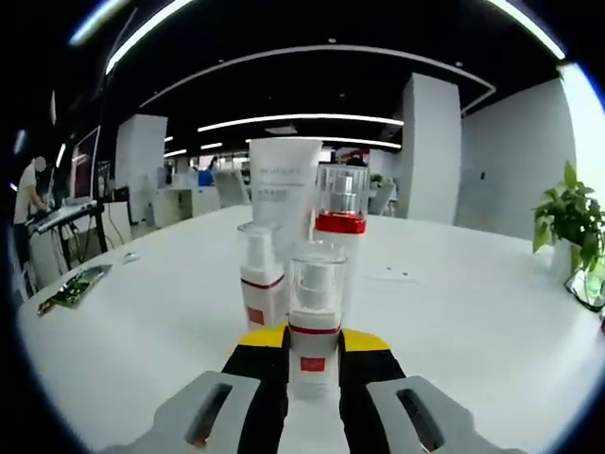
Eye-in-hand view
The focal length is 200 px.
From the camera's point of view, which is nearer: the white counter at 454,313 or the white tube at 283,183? the white tube
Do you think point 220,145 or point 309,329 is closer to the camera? point 309,329
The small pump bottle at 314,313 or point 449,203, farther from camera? point 449,203
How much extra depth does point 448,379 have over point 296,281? 2.8 cm
